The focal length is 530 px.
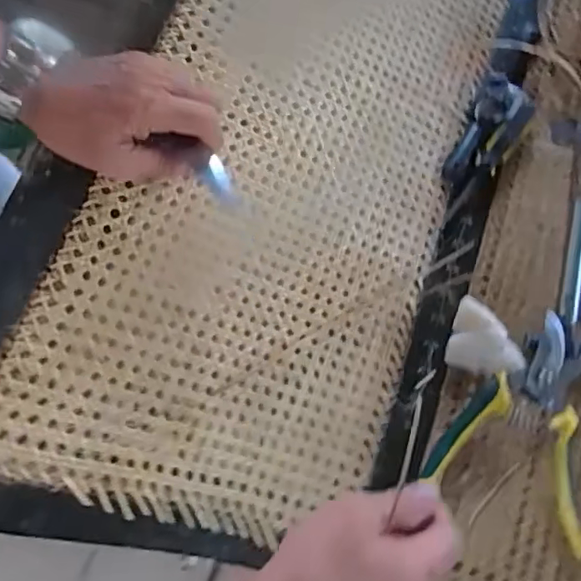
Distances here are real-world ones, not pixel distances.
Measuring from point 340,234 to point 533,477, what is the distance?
0.880 feet

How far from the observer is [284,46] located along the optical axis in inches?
17.65

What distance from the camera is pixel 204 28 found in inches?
16.67

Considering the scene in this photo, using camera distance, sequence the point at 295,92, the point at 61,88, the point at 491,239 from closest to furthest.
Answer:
the point at 61,88, the point at 295,92, the point at 491,239

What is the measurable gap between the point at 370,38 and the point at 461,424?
14.36 inches

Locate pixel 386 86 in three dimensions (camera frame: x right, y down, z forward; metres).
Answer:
(0.096, -0.203, 0.494)

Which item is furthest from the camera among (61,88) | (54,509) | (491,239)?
(491,239)

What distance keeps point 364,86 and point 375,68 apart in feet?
0.076

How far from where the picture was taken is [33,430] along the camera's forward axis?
0.385 m

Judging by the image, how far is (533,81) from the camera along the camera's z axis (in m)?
0.523

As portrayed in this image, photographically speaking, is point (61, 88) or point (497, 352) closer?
point (61, 88)

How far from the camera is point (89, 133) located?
35.5 centimetres

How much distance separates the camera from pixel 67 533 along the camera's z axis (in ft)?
1.303

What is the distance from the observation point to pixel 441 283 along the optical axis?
19.63 inches

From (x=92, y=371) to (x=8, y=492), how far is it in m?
0.088

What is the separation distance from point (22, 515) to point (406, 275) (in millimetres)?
346

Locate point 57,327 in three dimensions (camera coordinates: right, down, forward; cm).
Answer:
(-16.1, 2.2, 38.9)

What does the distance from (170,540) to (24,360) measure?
0.176 metres

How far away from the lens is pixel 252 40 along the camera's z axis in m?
0.437

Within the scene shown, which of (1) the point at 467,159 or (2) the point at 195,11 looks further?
(1) the point at 467,159

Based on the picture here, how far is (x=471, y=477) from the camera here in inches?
18.67

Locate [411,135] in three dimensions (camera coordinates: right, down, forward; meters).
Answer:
(0.121, -0.155, 0.501)

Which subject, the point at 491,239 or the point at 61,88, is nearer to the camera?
the point at 61,88
